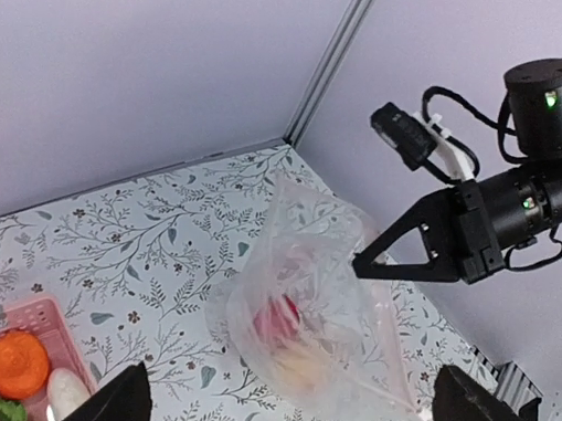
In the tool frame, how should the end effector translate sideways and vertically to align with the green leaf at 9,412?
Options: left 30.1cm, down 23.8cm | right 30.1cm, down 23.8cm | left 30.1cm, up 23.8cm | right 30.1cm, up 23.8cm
left 30.1cm, down 23.8cm
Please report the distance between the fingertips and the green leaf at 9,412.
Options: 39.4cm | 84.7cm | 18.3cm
39.4cm
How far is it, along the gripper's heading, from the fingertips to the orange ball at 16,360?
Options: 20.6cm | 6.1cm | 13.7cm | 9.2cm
13.7cm
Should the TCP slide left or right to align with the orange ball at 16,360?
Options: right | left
left
